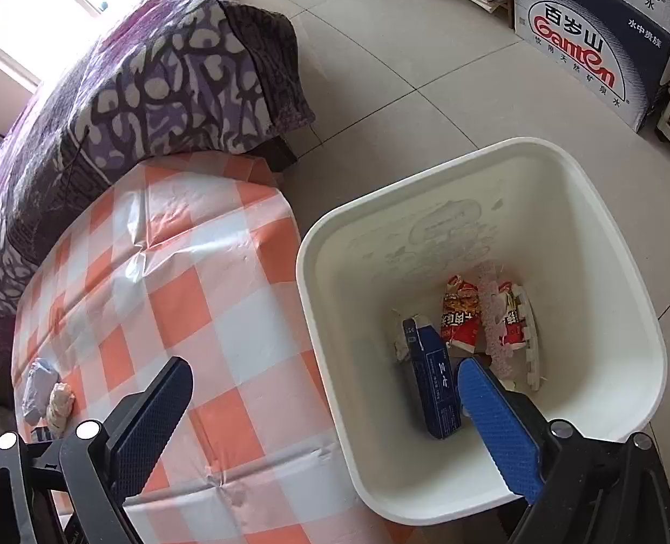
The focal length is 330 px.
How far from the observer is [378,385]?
0.29 meters

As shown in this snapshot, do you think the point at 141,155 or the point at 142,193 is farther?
the point at 141,155

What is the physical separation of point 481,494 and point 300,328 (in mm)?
168

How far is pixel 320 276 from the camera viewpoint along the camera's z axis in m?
0.25

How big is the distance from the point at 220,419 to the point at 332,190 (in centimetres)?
43.4

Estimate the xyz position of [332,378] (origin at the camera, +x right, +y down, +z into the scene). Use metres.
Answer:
(-0.002, 0.067, 0.203)

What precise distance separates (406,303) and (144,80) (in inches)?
18.28

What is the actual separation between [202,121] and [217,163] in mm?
75

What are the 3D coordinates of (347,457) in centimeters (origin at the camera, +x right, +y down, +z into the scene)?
(0.9, 11.5, 18.3)

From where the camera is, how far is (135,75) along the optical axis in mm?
327

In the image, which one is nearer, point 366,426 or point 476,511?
point 476,511

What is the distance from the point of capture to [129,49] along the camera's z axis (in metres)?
0.34

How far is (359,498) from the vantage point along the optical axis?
0.18 meters

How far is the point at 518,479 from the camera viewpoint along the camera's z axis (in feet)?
0.21

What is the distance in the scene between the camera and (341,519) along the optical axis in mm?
173

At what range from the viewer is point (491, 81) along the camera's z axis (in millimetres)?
526

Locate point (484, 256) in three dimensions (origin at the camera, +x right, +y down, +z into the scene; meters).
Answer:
(0.180, -0.019, 0.373)

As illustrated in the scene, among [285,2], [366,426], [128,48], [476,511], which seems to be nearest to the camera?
[476,511]

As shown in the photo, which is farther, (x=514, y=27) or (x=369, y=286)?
(x=514, y=27)

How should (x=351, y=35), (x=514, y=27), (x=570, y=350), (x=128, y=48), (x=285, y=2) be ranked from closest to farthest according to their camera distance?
(x=570, y=350) < (x=128, y=48) < (x=514, y=27) < (x=351, y=35) < (x=285, y=2)

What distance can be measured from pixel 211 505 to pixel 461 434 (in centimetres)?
27.5

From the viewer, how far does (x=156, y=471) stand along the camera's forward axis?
0.746ft
